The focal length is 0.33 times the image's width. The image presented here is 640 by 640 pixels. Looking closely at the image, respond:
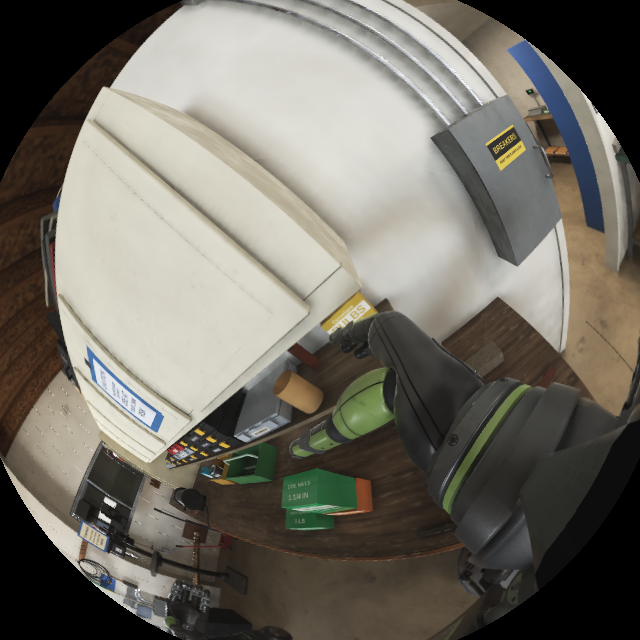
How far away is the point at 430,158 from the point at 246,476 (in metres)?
1.464

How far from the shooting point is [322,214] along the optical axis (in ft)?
1.619

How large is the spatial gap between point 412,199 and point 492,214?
9.40 inches

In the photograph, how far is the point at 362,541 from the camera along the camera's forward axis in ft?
1.193

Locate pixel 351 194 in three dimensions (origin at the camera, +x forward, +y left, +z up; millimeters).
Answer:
(462, -80, 318)

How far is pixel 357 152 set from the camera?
40.0 centimetres

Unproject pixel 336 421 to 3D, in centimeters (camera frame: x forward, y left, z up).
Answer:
(10.8, -0.9, -5.7)

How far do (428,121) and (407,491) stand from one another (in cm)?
102.0

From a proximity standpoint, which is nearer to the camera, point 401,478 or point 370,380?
point 370,380

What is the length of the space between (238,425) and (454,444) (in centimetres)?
78.3

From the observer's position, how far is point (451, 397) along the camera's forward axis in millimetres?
61

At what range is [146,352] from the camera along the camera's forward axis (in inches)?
12.46

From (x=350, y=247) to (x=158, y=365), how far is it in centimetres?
54.3

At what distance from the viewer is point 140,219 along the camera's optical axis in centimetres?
18.7

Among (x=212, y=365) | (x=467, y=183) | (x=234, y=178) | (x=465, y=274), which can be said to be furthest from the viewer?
(x=465, y=274)

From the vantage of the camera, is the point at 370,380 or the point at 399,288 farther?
the point at 399,288

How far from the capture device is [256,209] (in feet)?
0.693

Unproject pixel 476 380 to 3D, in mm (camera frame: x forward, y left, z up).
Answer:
(65, -63, -24)

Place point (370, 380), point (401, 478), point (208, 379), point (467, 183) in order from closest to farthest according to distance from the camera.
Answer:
point (370, 380)
point (208, 379)
point (467, 183)
point (401, 478)

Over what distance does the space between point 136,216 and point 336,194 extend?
44.2 centimetres

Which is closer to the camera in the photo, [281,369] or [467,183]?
[467,183]

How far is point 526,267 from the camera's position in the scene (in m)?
0.508

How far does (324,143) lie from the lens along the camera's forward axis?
390 millimetres
